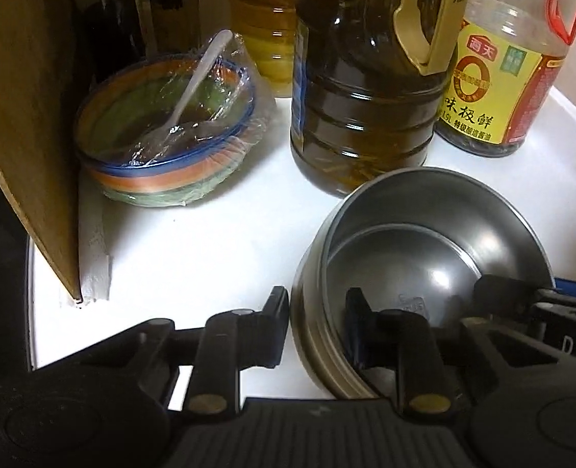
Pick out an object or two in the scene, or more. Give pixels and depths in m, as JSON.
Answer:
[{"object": "oil bottle", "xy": [365, 84], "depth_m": 0.201}]

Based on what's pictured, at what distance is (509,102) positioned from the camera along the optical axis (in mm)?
256

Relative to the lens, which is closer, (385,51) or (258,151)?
(385,51)

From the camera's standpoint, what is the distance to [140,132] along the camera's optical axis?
0.29 m

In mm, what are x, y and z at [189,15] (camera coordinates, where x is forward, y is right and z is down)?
(326, -103, -215)

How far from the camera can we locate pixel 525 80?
0.774 ft

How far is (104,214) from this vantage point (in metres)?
0.28

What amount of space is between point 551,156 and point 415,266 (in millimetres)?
258

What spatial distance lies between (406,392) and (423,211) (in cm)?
12.7

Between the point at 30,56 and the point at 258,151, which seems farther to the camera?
the point at 258,151

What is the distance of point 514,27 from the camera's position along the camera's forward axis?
21.4 centimetres

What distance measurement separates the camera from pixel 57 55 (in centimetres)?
22.5

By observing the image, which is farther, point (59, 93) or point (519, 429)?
point (59, 93)

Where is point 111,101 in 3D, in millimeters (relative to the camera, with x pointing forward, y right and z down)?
(274, -147, -105)

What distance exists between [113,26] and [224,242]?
0.23 meters

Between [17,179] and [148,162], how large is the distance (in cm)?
8.6

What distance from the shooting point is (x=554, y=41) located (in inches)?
8.36

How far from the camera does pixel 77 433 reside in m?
0.05
